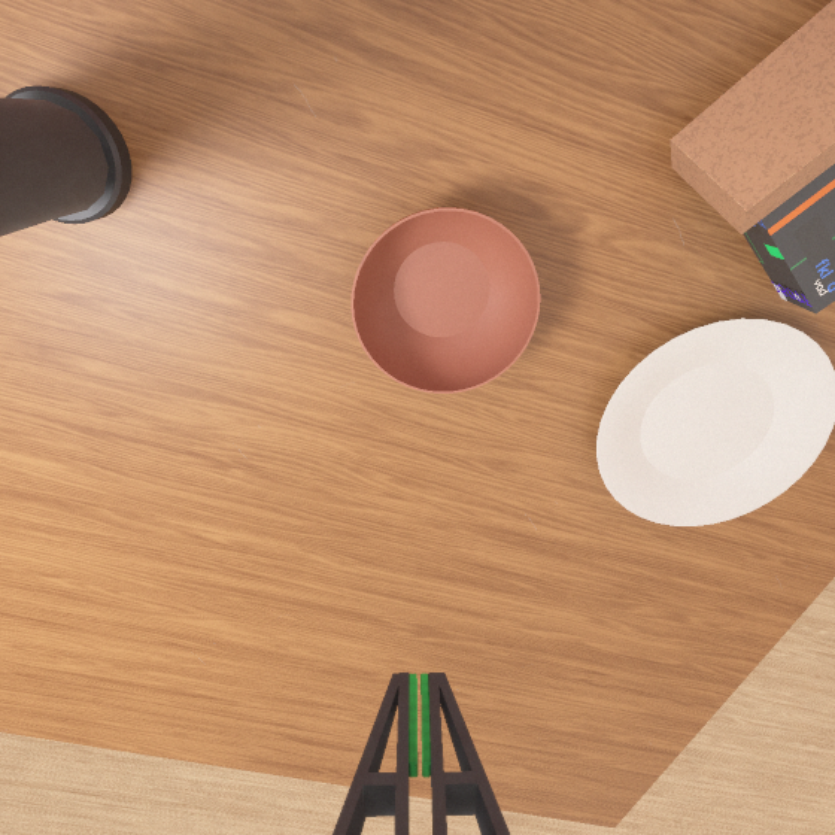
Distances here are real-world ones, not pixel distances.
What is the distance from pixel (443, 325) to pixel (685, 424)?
around 25 cm
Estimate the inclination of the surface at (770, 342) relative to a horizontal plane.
around 21°
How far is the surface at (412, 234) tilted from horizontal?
around 46°
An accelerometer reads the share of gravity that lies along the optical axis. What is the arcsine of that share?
around 62°
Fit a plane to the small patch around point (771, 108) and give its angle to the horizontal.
around 43°
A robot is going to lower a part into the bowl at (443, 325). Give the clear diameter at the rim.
around 14 cm
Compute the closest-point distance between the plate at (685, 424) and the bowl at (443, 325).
around 11 cm
